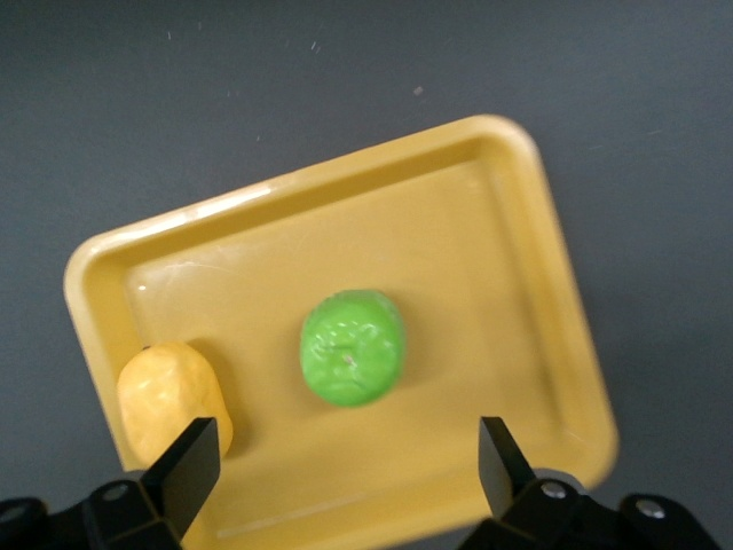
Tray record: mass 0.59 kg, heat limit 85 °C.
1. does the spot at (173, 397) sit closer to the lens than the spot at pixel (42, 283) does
yes
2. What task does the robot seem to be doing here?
The gripper seems to be picking up or placing pieces of toy produce on a tray.
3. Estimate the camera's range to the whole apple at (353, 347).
around 10.4 inches
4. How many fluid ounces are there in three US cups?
There are 24 US fluid ounces in three US cups.
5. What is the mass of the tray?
The tray's mass is 0.59 kg.
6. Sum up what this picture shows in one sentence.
It shows a black two-fingered gripper over a yellow tray holding a green apple-like item and a lumpy yellow-orange one.
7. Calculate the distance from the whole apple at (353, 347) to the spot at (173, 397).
around 4.5 inches
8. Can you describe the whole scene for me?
A yellow rectangular tray with rounded corners sits at an angle on a dark grey surface. On it are a shiny green item that looks like a toy apple and, to its left, a lumpy yellow-orange item that looks like a fruit or vegetable. Two black gripper fingers reach in from the bottom of the view.
